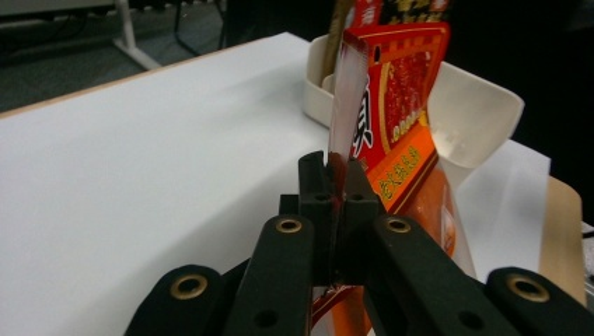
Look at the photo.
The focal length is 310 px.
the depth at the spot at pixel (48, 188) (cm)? Around 25.6 cm
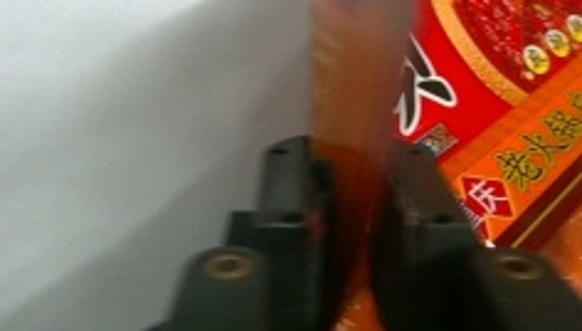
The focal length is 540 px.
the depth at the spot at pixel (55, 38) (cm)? Around 11.7 cm
